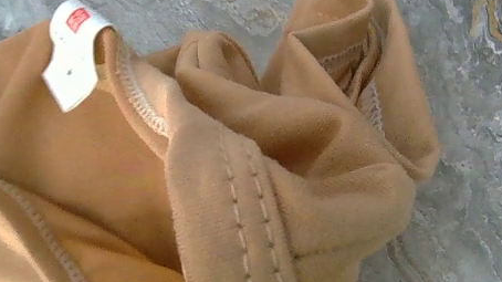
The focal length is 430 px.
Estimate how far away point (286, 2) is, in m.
0.246
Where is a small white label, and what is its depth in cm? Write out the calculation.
Position in the image: (70, 75)
Edges: (59, 106), (86, 5)
Size in pixels = sqrt((86 - 59)^2 + (106 - 5)^2) = 105 px
True size ≈ 3.4 cm
Depth = focal length * true size / size in pixels = 430 * 3.4 / 105 = 13.9 cm
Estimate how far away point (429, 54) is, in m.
0.208
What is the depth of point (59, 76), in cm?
14.0
